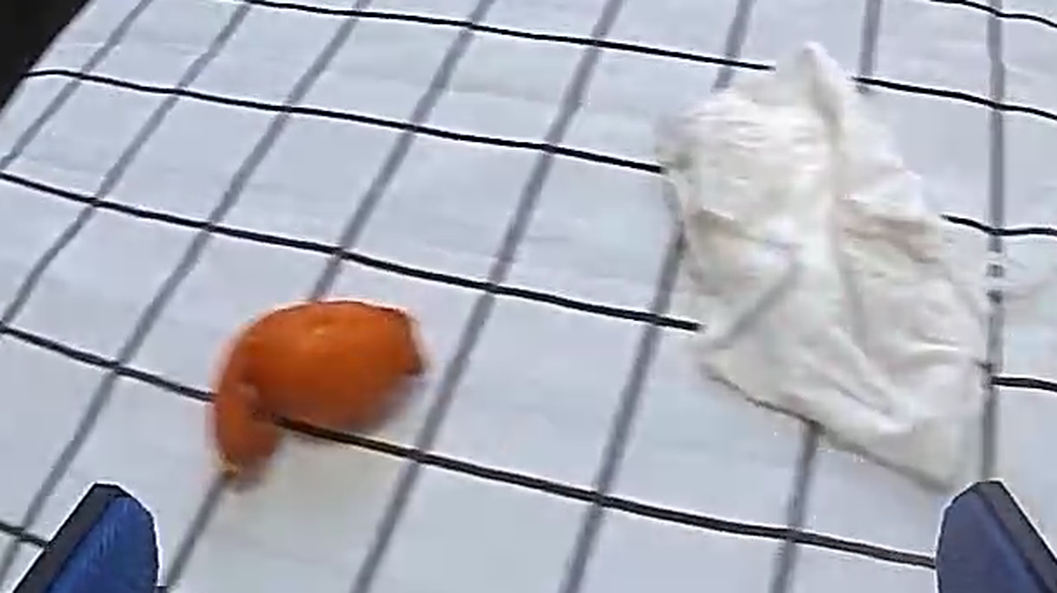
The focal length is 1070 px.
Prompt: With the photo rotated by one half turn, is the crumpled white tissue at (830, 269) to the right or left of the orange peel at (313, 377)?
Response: Left.

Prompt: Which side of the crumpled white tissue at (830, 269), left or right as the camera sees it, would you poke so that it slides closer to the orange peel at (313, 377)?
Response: Right.

